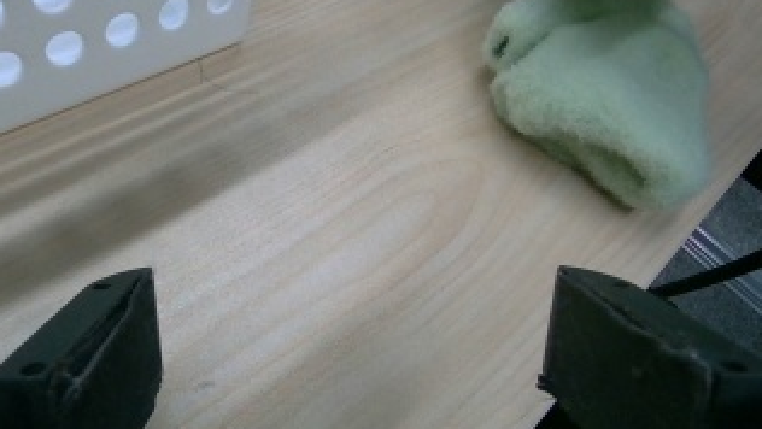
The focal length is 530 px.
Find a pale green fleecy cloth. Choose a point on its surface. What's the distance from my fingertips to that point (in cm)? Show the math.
Where the fingertips would meet: pixel (358, 292), depth ≈ 11.4 cm
Pale green fleecy cloth: pixel (591, 54), depth ≈ 16.1 cm
Forward = object depth - fingertip depth = 16.1 - 11.4 = 4.7 cm
Right of the fingertips ≈ 7.7 cm
Down from the fingertips ≈ -7.1 cm
Distance = sqrt(forward^2 + right^2 + down^2) = sqrt(4.7^2 + 7.7^2 + (-7.1)^2) = 11.5 cm
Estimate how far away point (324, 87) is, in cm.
16.8
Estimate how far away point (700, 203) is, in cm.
18.5
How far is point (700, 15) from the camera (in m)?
0.246
